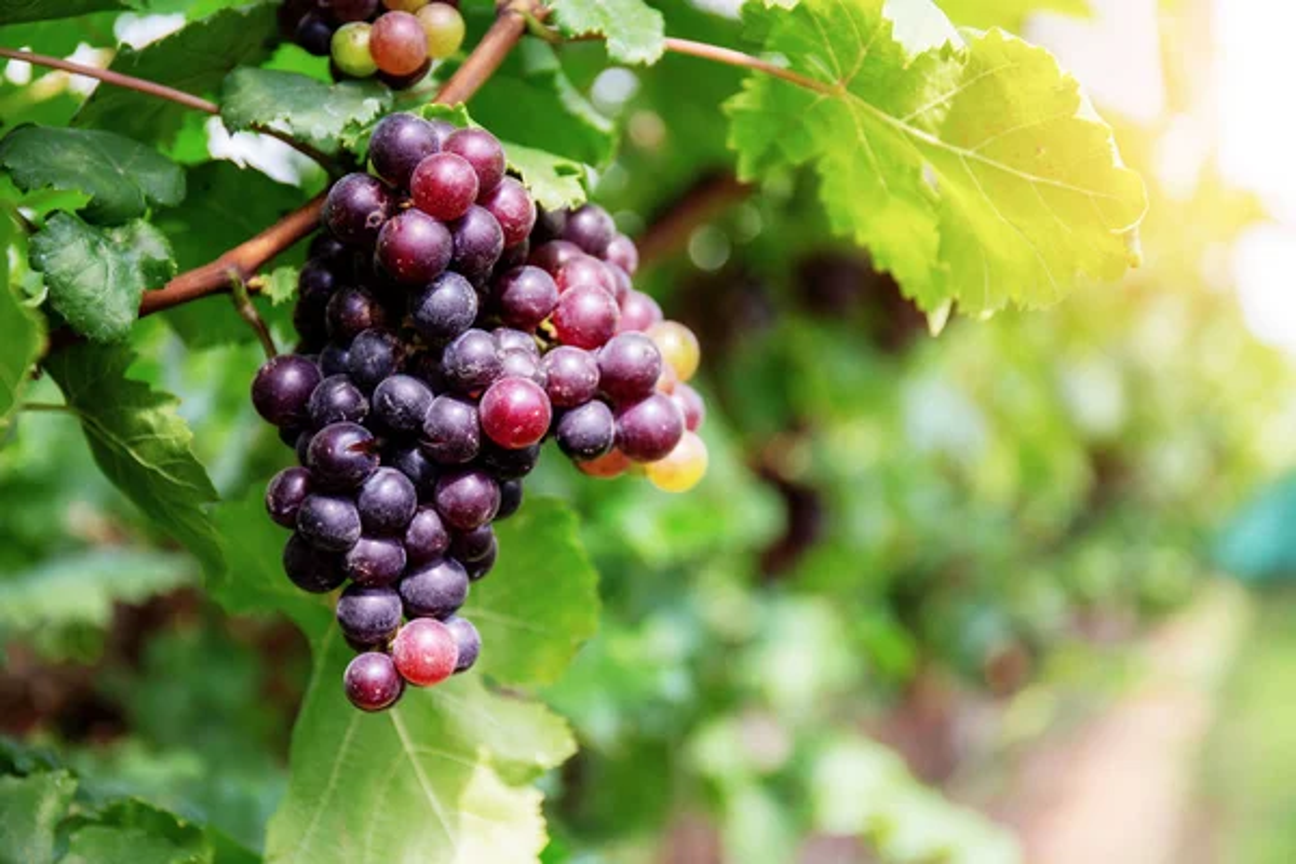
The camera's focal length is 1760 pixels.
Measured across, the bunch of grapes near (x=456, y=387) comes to 12 cm.
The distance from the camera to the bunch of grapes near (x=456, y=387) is 49 cm.
